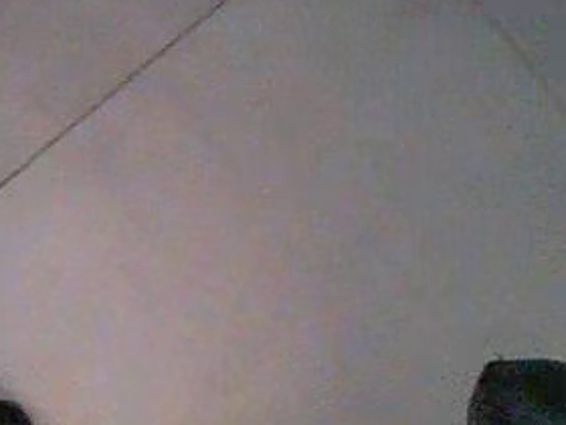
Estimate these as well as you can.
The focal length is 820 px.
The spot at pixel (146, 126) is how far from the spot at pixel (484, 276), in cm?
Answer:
29 cm
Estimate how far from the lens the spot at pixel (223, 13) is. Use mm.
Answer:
650 mm
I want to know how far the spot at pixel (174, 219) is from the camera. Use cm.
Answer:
62 cm
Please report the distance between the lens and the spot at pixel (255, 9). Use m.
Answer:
0.66 m
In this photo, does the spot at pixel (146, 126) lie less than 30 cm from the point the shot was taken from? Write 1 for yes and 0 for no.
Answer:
0
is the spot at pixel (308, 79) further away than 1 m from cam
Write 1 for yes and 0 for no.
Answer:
0
